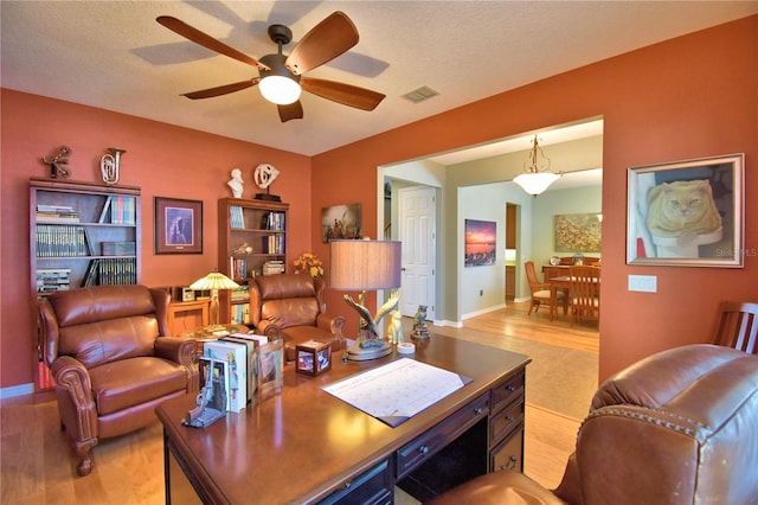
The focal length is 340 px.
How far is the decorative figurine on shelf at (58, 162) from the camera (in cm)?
305.5
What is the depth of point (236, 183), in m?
4.12
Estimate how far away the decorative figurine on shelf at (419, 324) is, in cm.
201.2
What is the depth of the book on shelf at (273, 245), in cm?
448.2
